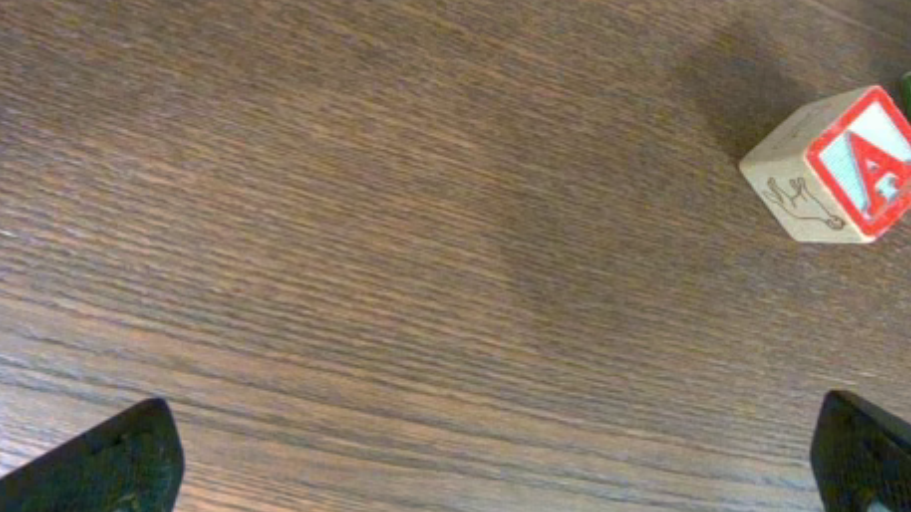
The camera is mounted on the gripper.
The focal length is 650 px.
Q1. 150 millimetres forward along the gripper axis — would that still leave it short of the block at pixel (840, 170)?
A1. No

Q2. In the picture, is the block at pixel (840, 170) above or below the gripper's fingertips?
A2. Above

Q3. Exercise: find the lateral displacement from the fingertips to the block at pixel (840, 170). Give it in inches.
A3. Right 3.3 inches

